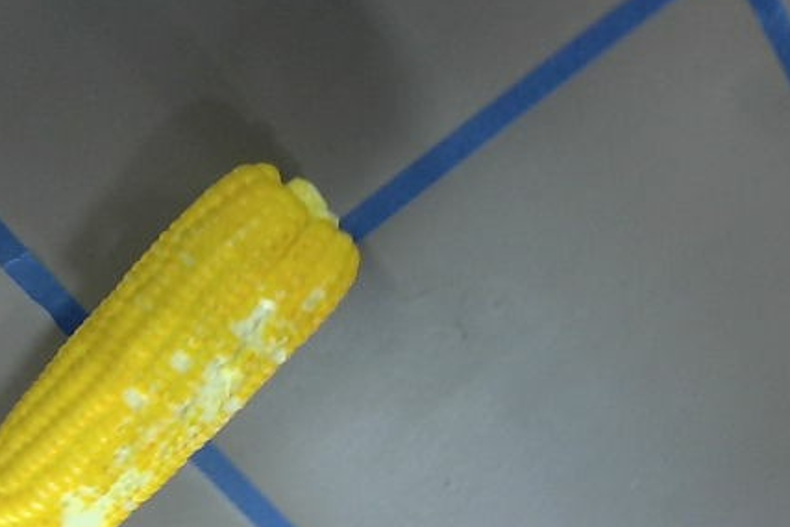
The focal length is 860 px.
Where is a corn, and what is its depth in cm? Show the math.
Location: (145, 433)
Endpoints: (51, 361), (173, 476)
Size in the image = √((173 − 51)² + (476 − 361)²) = 168 px
True size ≈ 4.8 cm
Depth = focal length × true size / size in the image = 860 × 4.8 / 168 = 24.6 cm
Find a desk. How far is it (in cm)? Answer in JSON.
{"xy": [618, 294], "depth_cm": 29.4}
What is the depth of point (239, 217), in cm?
23.0
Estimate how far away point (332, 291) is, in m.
0.241
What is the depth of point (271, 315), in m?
0.233
